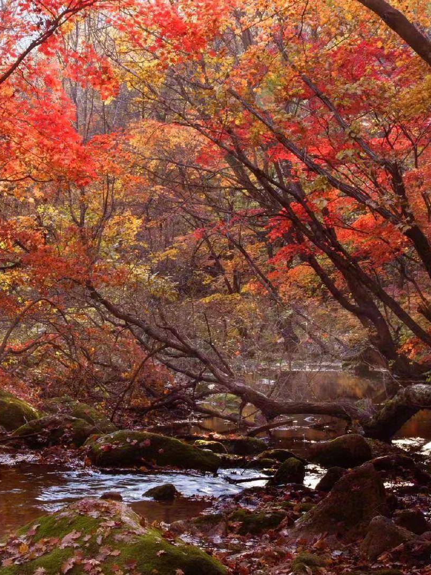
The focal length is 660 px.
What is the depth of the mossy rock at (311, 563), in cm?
554.3
